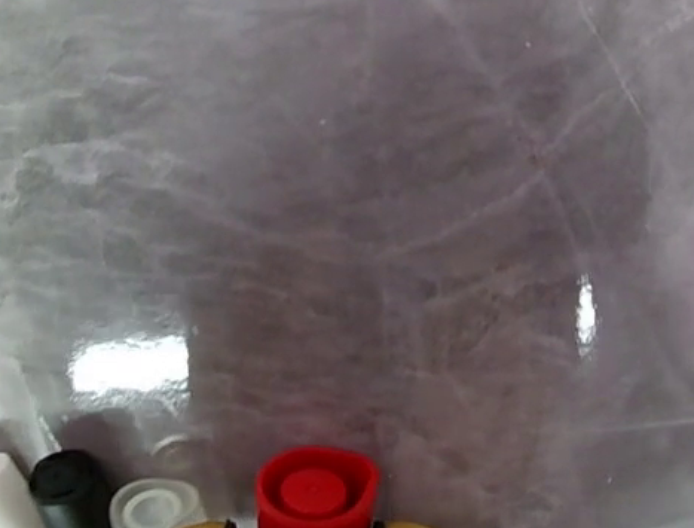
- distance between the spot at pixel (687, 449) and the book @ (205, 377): Not in view
